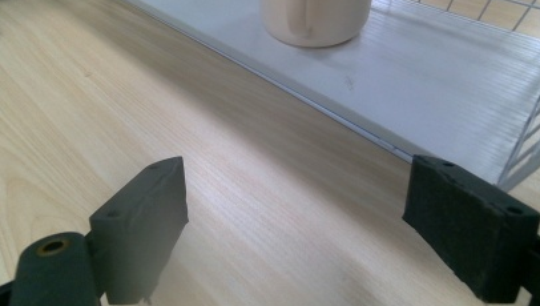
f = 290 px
So how far away from us is pixel (67,188) in this picture?
=> 167 mm
Verify: pixel (468,119) has smaller depth from the camera than pixel (386,277). Return a boolean.
=> False
Can you tell how far pixel (528,272) is from the camera?
=> 64 mm
Report the depth value at pixel (329,137).
=> 183 mm
How much is the distance from pixel (528,272) to pixel (386,277)?
=> 74 mm
Which sits further from the lens, pixel (73,80) or pixel (309,162)?
=> Pixel (73,80)
From pixel (468,119), how far is pixel (309,162)?
=> 97 mm
